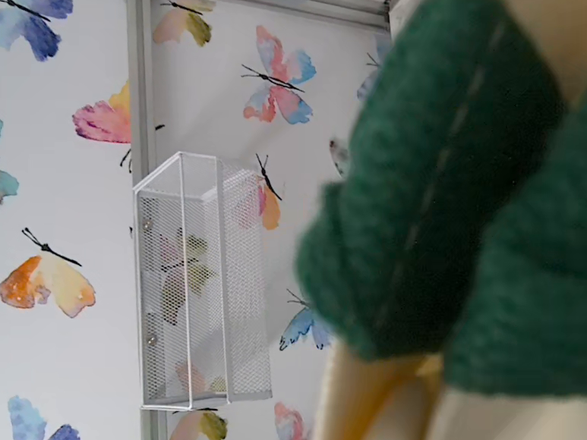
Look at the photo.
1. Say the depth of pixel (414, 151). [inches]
2.4 inches
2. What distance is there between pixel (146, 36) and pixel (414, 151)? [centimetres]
75.6 centimetres
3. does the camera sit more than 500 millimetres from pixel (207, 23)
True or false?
true
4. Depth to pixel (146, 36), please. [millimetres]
751 millimetres
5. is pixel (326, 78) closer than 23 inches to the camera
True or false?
false
